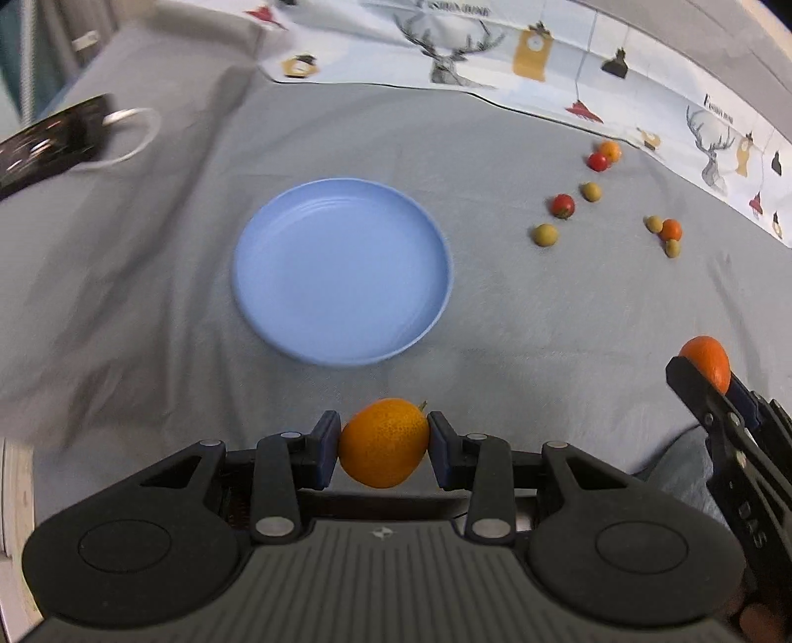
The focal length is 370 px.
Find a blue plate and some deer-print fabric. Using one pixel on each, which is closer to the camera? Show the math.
Blue plate: pixel (277, 238), depth ≈ 33.0 cm
Deer-print fabric: pixel (545, 65), depth ≈ 47.2 cm
Compare the depths: 33.0 < 47.2
Answer: blue plate
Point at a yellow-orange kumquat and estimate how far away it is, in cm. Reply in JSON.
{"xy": [384, 443], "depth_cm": 12.5}
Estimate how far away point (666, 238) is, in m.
0.409
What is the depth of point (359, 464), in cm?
12.6
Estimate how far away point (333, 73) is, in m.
0.454
